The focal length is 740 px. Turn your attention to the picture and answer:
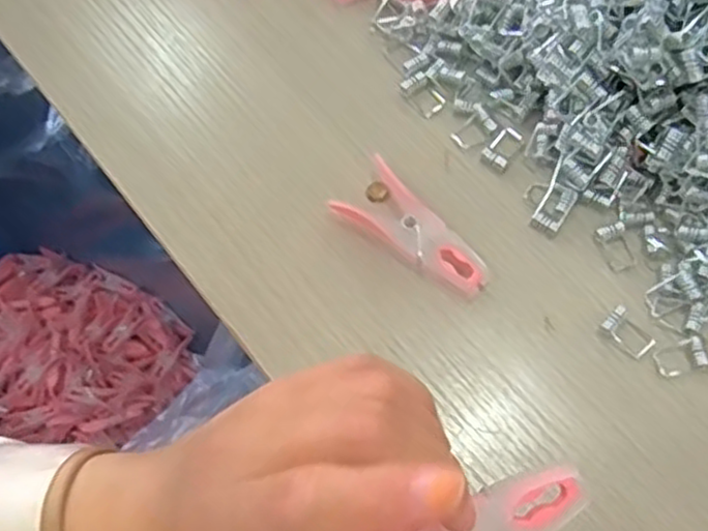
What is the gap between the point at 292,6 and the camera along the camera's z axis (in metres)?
0.412

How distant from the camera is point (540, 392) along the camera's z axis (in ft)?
1.029

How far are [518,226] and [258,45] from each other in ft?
0.561

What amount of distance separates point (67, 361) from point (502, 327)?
2.755 feet

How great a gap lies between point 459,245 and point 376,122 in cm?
8.3

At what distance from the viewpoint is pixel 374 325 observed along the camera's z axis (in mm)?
324

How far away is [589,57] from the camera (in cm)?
33.7

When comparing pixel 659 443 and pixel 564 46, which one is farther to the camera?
pixel 564 46

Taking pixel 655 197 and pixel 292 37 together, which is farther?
pixel 292 37

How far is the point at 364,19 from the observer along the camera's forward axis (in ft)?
1.322

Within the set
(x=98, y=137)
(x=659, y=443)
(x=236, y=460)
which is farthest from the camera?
(x=98, y=137)

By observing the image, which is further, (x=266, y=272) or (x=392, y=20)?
(x=392, y=20)

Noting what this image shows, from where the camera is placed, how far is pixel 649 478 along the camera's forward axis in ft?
0.966

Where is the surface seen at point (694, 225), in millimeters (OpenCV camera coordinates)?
(156, -19, 330)

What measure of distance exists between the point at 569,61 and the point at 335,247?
13.7 centimetres

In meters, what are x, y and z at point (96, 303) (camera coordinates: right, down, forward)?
(-0.356, 0.055, 1.053)

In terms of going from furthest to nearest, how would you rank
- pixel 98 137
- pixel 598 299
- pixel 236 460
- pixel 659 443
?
pixel 98 137
pixel 598 299
pixel 659 443
pixel 236 460

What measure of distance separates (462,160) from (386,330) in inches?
3.88

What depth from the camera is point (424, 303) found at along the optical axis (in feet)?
1.075

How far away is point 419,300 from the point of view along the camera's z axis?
0.328 metres

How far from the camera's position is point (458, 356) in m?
0.319

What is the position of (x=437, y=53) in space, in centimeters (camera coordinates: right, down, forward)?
(4.4, -10.9, 38.8)

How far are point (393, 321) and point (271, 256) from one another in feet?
0.218
